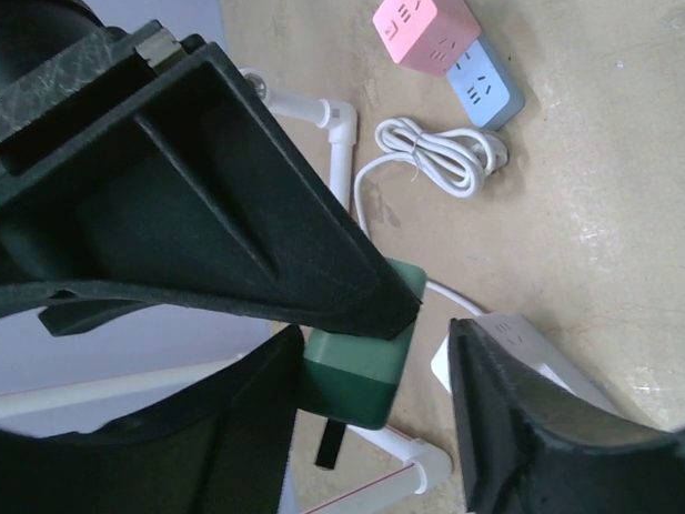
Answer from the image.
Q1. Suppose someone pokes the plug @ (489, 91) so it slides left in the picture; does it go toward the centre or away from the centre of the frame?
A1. toward the centre

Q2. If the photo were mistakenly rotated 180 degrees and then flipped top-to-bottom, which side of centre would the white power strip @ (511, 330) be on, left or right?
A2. left

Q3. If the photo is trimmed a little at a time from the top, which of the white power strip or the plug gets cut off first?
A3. the plug

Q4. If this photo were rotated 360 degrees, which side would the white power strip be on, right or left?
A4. right

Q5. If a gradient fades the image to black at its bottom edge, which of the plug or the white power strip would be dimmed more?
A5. the white power strip

